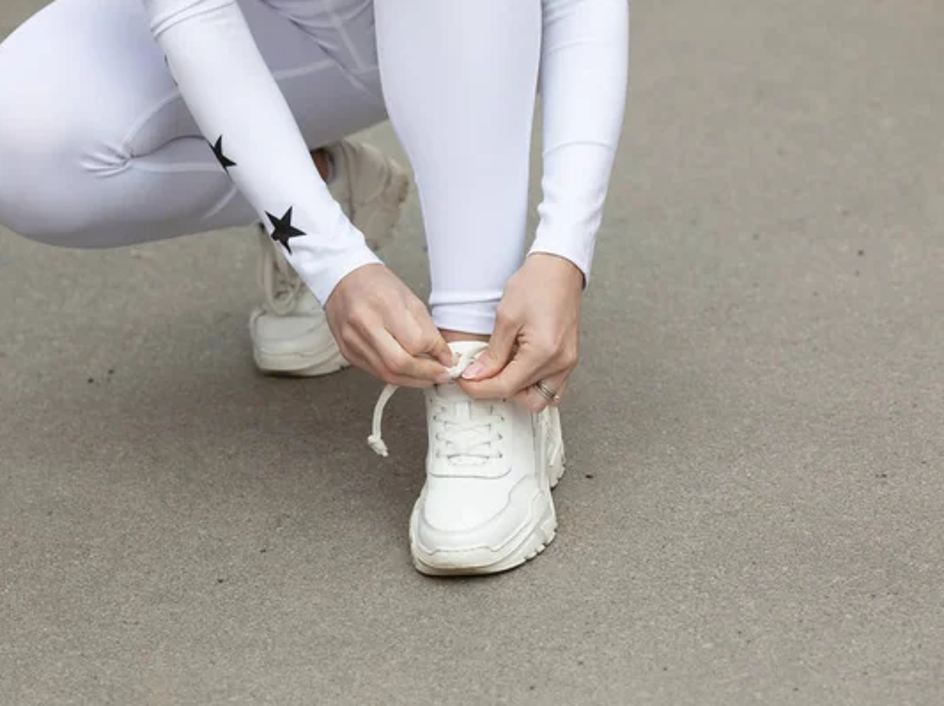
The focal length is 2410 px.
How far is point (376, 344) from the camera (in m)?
1.759
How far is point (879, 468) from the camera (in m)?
1.900
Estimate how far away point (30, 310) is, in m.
2.323
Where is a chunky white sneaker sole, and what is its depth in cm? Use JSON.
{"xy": [505, 549], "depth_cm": 180.2}
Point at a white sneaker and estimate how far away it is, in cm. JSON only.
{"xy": [286, 292], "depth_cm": 213.2}
